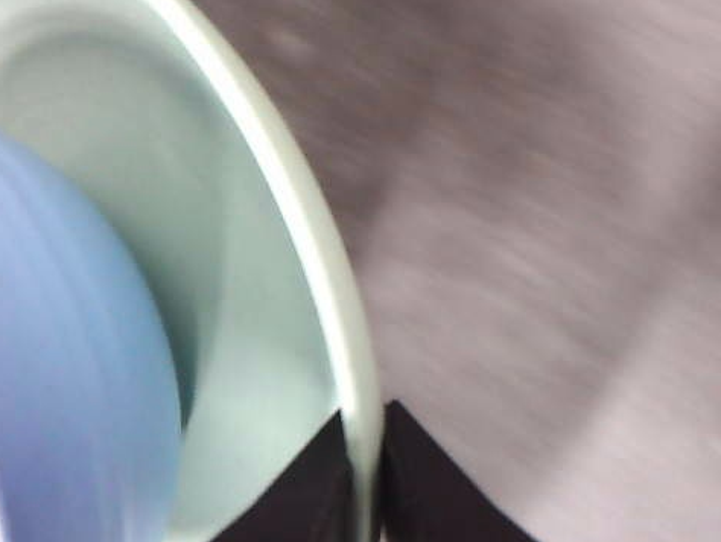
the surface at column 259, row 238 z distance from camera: 4.7 inches
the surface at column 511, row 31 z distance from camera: 6.3 inches
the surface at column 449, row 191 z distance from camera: 6.7 inches
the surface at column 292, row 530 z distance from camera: 3.2 inches
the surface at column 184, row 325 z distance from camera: 5.4 inches
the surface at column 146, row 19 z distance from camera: 4.5 inches
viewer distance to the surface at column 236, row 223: 4.8 inches
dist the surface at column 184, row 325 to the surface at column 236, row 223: 1.1 inches
